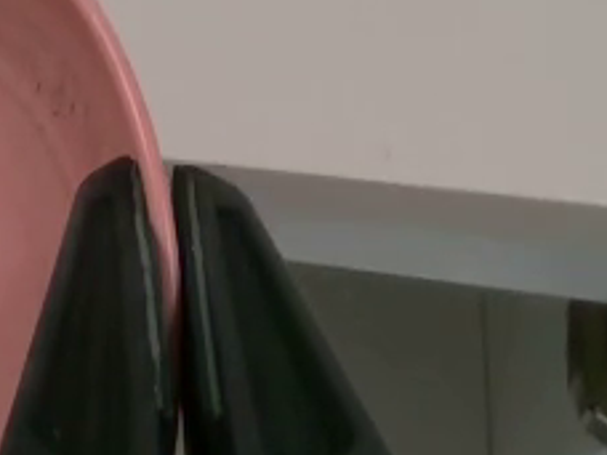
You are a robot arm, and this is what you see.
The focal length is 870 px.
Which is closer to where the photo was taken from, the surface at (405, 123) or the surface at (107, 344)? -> the surface at (107, 344)
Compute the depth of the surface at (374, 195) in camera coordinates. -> 33.1cm
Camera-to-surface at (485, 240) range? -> 32.9cm
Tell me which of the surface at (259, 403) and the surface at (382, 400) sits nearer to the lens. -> the surface at (259, 403)
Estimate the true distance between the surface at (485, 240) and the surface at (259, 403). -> 24.9cm
